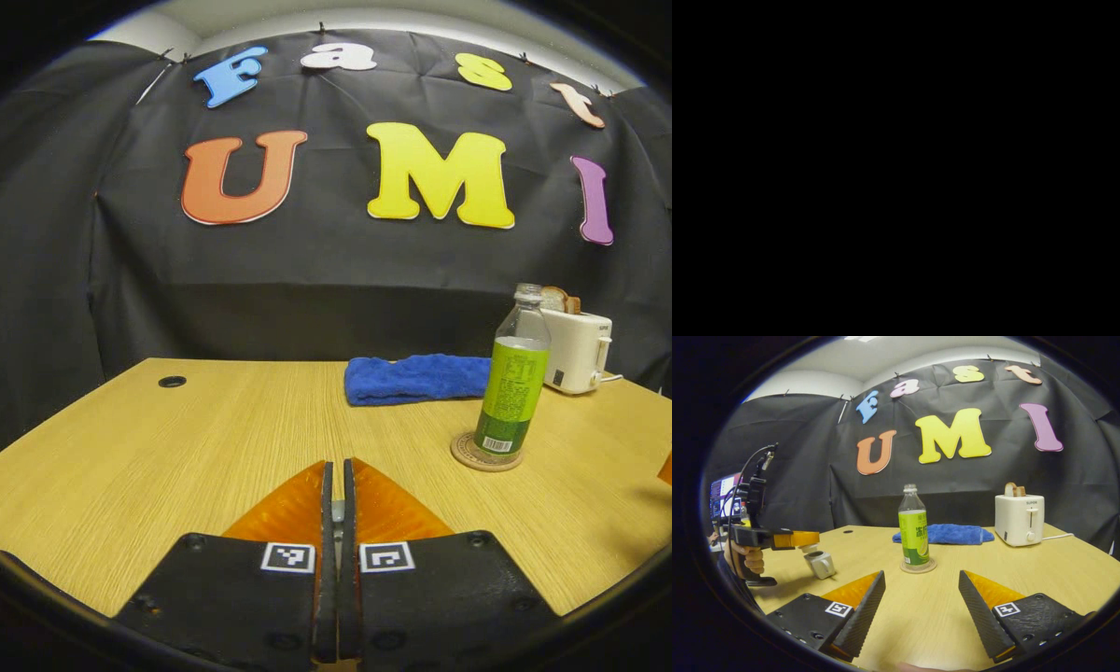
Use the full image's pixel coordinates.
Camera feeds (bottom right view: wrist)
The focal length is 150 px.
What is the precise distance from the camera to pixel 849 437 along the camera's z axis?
1.061 meters

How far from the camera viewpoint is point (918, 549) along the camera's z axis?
0.305 m

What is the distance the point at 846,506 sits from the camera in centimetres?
103.8

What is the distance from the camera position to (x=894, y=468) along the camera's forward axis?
79.2cm

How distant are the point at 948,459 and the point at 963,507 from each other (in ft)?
0.847

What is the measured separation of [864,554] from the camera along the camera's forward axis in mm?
449

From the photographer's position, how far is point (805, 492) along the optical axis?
0.925 m

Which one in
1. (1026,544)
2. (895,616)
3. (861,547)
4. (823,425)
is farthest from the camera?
(823,425)

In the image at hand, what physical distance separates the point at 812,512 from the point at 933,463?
887 millimetres

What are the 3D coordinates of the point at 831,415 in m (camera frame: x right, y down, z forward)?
(-0.656, -0.923, 1.059)

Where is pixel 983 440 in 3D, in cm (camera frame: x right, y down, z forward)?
(36.5, -32.6, 51.7)

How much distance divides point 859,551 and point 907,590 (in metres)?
0.276

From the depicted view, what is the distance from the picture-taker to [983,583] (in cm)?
9.4

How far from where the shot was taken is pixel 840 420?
1.146 metres

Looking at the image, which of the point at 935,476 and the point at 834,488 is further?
the point at 834,488

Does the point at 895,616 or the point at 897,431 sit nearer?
the point at 895,616

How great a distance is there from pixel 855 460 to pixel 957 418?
72.1cm
